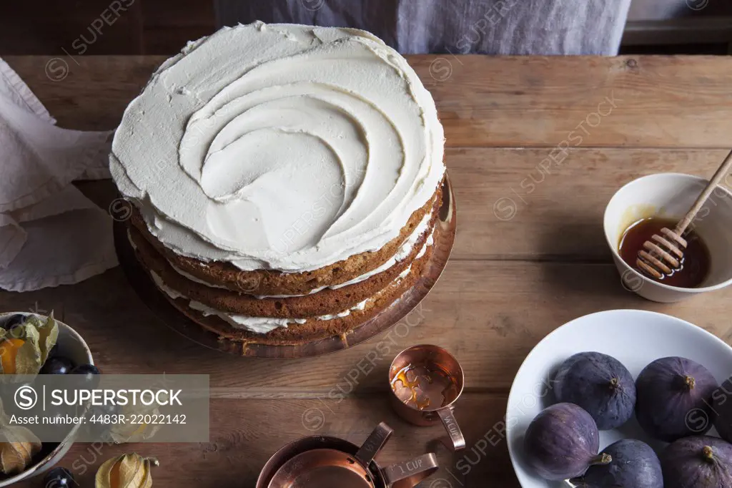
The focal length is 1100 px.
Measured along its longest side, the copper measuring cup at (341, 465) is about 10.5 centimeters.
Edge to edge, the fig at (675, 398) spans 5.3 centimeters.
Relative to the camera, the layer cake at (280, 180) sits at a depth of 68.9 centimeters.
The layer cake at (280, 180) is roughly 20.7 centimeters across.
